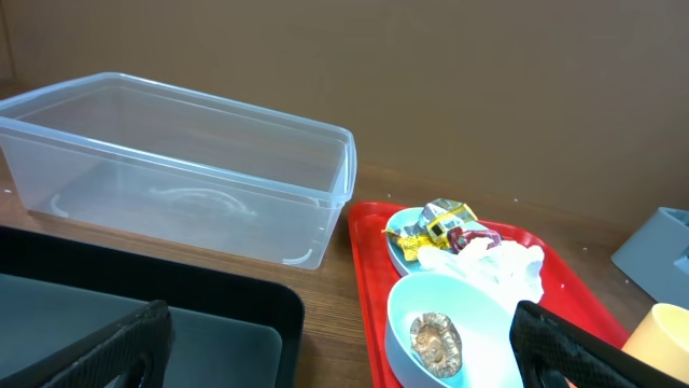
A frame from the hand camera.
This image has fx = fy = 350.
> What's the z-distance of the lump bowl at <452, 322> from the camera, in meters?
The lump bowl at <452, 322> sits about 0.290 m away.
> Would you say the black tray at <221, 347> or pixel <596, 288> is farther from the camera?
Pixel <596, 288>, by depth.
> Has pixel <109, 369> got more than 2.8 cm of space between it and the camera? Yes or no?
yes
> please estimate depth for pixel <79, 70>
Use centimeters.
Close to 56.2 cm.
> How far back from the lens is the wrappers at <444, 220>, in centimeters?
About 41.5 cm from the camera.
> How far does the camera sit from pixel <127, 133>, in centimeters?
That's 45.2 cm.
